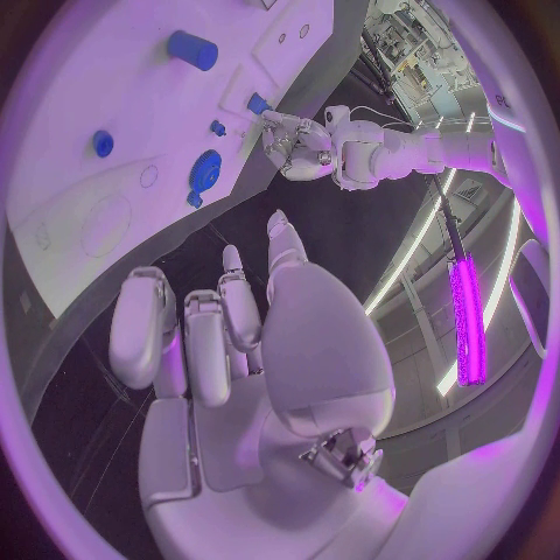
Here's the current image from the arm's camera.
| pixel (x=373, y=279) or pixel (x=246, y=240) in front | Pixel (x=246, y=240) |
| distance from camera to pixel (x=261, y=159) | 41 centimetres |
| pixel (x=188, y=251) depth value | 73 centimetres |
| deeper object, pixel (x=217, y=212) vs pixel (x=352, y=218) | Pixel (x=352, y=218) |
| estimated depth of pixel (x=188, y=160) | 17 centimetres |
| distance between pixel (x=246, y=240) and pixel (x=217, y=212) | 55 centimetres |
